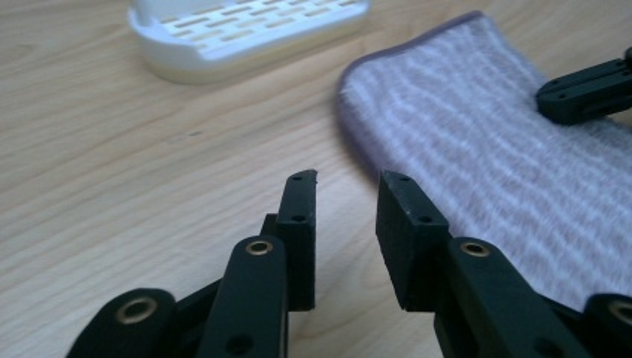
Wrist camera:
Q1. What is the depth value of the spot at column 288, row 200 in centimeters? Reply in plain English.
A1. Around 8.4 cm.

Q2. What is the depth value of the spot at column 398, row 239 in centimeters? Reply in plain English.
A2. Around 8.1 cm.

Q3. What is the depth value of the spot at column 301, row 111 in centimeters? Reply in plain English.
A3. Around 18.2 cm.

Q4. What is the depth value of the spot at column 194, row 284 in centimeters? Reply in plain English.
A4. Around 12.1 cm.

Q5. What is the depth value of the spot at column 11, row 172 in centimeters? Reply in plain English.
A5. Around 14.1 cm.

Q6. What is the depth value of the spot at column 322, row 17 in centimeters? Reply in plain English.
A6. Around 21.5 cm.

